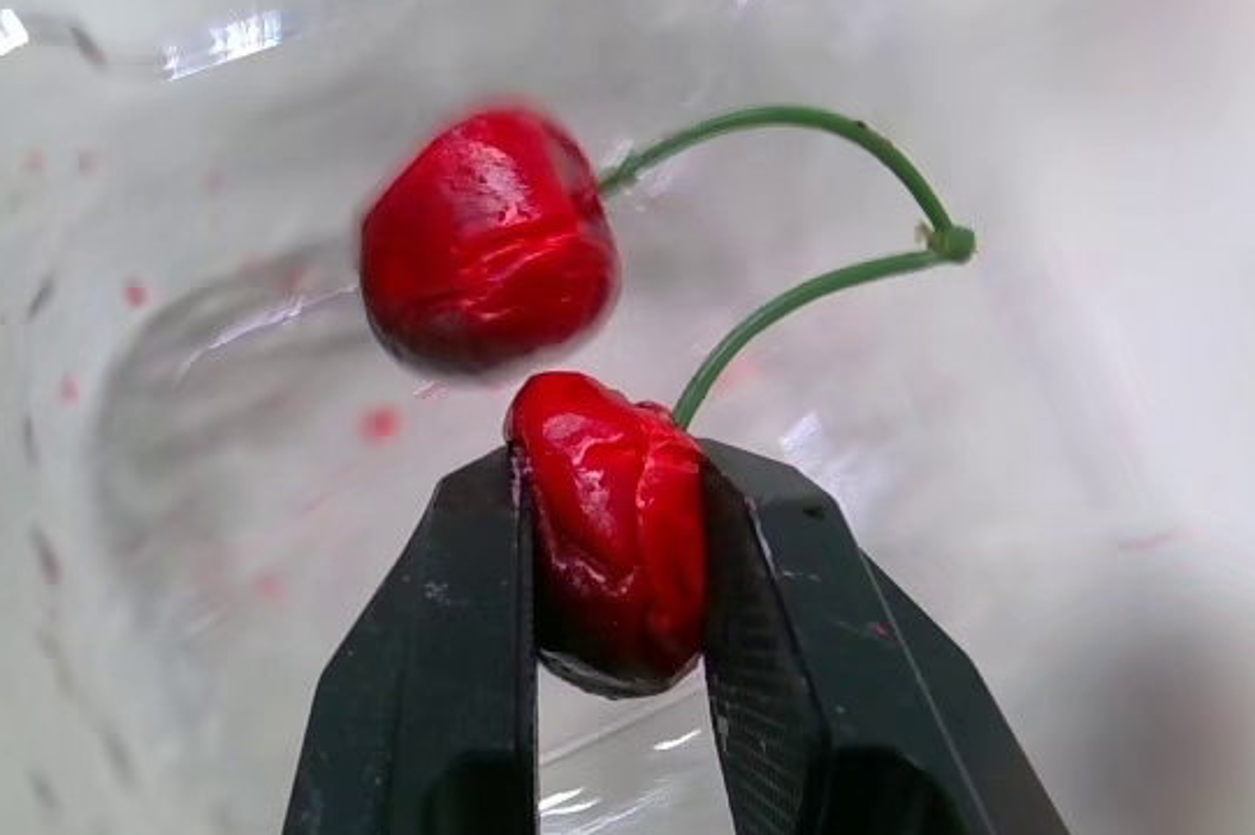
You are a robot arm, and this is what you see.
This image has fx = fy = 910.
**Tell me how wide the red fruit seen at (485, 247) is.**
My estimate is 2.8 centimetres.

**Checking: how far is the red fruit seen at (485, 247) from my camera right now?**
Close to 9.6 centimetres.

